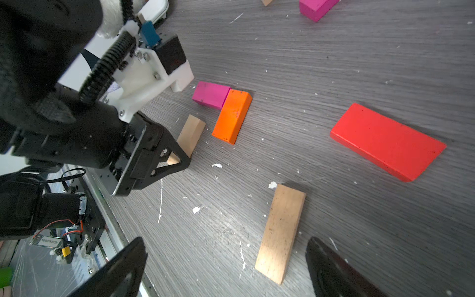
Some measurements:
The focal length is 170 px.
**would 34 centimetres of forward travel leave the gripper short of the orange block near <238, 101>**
Nope.

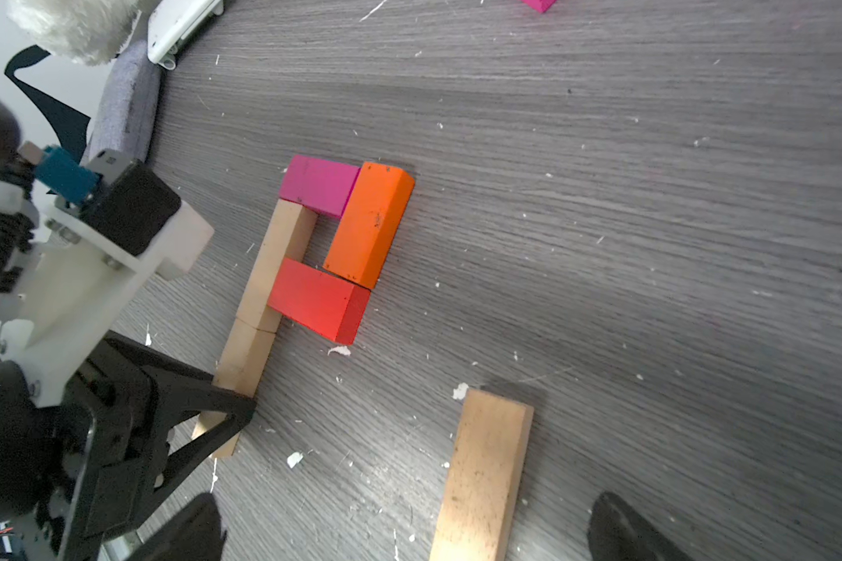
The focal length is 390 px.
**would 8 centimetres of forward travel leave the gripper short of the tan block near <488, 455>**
Nope.

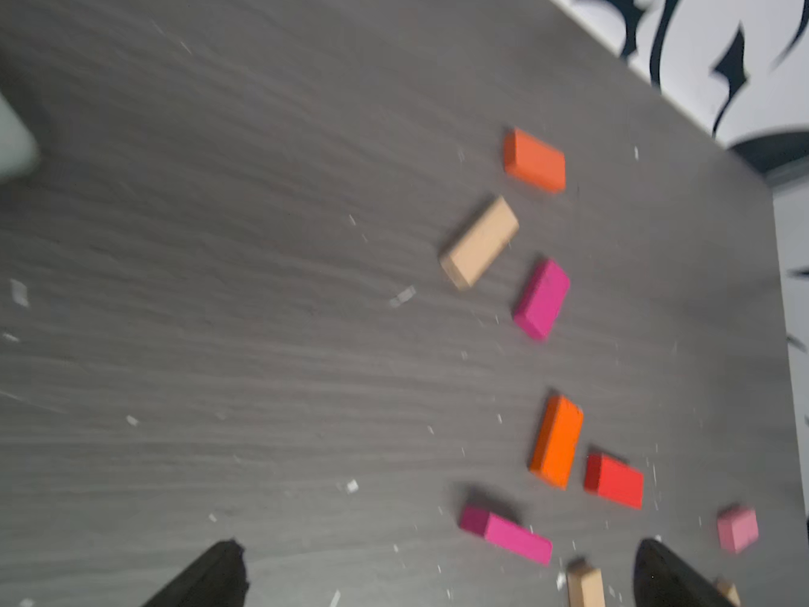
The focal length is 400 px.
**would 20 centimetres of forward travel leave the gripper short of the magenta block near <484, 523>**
Nope.

